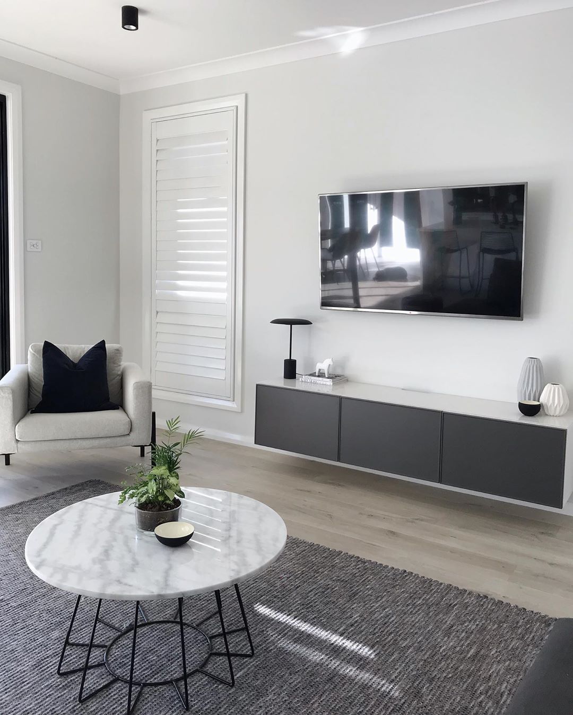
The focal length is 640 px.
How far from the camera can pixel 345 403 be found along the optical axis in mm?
3699

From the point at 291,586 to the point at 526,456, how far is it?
1349 millimetres

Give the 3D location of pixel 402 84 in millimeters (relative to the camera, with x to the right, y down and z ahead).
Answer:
(689, -1618, 3801)

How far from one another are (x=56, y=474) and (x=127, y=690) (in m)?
2.20

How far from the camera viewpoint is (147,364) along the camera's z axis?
17.1ft

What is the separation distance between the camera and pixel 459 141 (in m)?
3.64

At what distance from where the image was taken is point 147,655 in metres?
2.08

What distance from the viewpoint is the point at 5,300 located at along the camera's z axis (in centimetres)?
453

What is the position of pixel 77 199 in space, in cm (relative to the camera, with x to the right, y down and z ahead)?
(-160, -121, 492)

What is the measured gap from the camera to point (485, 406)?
11.3ft

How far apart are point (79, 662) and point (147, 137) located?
13.4 feet

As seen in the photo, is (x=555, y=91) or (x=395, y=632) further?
(x=555, y=91)

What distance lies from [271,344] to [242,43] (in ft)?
6.51

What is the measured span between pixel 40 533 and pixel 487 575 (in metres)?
1.82

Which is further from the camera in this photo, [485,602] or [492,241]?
[492,241]

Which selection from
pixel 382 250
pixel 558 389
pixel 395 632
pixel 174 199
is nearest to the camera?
pixel 395 632

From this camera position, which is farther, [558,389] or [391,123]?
[391,123]

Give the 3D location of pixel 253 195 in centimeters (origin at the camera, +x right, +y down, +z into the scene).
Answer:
(-23, -113, 450)

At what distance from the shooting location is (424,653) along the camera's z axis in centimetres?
216

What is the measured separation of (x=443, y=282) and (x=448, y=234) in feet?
0.90

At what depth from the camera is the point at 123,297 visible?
5320 millimetres

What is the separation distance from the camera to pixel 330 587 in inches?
102

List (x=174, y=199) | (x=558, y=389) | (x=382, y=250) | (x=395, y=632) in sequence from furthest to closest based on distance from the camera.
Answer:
(x=174, y=199)
(x=382, y=250)
(x=558, y=389)
(x=395, y=632)
